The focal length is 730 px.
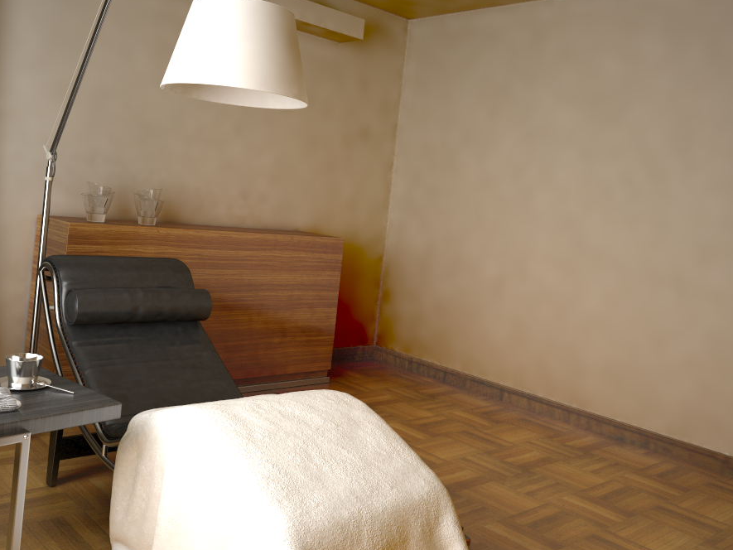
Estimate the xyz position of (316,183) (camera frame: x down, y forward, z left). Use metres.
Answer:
(-0.61, 4.82, 0.33)

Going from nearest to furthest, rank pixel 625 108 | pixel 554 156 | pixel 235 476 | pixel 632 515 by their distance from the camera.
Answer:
pixel 235 476 → pixel 632 515 → pixel 625 108 → pixel 554 156

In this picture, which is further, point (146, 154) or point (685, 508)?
point (146, 154)

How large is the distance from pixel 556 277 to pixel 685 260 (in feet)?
2.50

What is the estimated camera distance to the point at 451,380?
4865 mm

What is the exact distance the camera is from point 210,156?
426cm

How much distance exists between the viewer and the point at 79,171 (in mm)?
3755

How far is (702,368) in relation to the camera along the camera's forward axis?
3693 millimetres

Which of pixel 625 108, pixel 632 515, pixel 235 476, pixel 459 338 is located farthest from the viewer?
pixel 459 338

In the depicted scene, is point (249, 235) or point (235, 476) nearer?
point (235, 476)

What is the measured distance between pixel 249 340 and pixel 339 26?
2.00m

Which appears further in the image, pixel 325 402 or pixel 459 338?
pixel 459 338

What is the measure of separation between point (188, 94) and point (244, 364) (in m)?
2.07

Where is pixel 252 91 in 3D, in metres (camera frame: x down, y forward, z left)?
(-0.62, 2.42, 0.38)

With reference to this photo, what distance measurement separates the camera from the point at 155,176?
4.04 m

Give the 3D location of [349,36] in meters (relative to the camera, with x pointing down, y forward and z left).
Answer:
(-1.51, 4.56, 0.11)

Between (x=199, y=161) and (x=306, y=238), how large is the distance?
2.52 ft

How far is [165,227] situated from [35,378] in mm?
1707

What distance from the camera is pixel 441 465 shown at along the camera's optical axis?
3.32m

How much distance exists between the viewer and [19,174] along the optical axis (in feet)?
11.7

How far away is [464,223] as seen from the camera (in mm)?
4800

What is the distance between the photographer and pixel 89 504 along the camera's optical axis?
2574 mm

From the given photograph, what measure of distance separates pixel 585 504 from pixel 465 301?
1.91 meters
